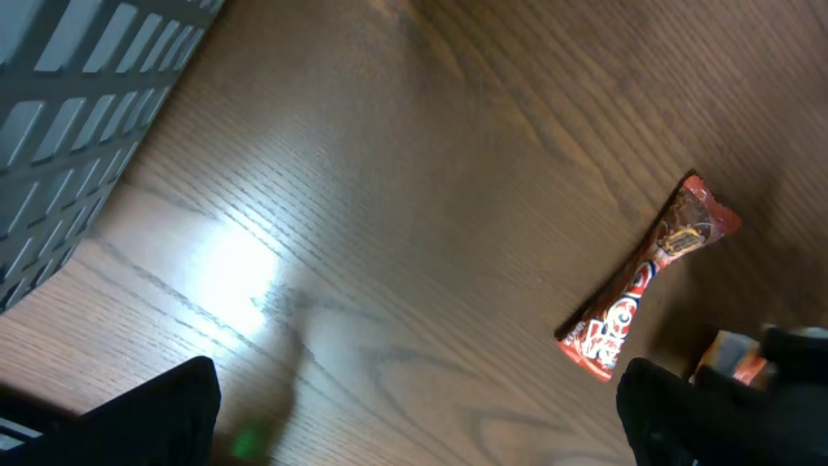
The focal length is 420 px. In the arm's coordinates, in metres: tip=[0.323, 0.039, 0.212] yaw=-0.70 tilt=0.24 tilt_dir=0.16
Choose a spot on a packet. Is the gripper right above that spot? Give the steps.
Packet: pixel (694, 221)
Spot straight below the gripper: (368, 196)
Error right in the image ~ 0.252 m
Error up in the image ~ -0.019 m
Image right, in the arm's axes = (cos(yaw), sin(yaw)) = (cos(-0.70), sin(-0.70)) = (0.765, -0.644)
Image up, in the arm's axes = (-sin(yaw), cos(yaw)) = (0.644, 0.765)
Move = error right * image right + error up * image up = 0.252 * (0.765, -0.644) + (-0.019) * (0.644, 0.765) = (0.181, -0.177) m
New position = tip + move = (0.323, 0.039) + (0.181, -0.177) = (0.504, -0.138) m
Length of the move = sqrt(0.181**2 + (-0.177)**2) = 0.253 m
Lined up (within 0.02 m)? 0.253 >= 0.02, so no
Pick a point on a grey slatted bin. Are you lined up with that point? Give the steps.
Grey slatted bin: pixel (96, 53)
Spot straight below the gripper: (368, 196)
Error right in the image ~ -0.103 m
Error up in the image ~ 0.078 m
Image right, in the arm's axes = (cos(yaw), sin(yaw)) = (cos(-0.70), sin(-0.70)) = (0.765, -0.644)
Image up, in the arm's axes = (-sin(yaw), cos(yaw)) = (0.644, 0.765)
Move = error right * image right + error up * image up = -0.103 * (0.765, -0.644) + 0.078 * (0.644, 0.765) = (-0.029, 0.126) m
New position = tip + move = (0.323, 0.039) + (-0.029, 0.126) = (0.294, 0.165) m
Length of the move = sqrt((-0.029)**2 + 0.126**2) = 0.129 m
Lined up (within 0.02 m)? 0.129 >= 0.02, so no
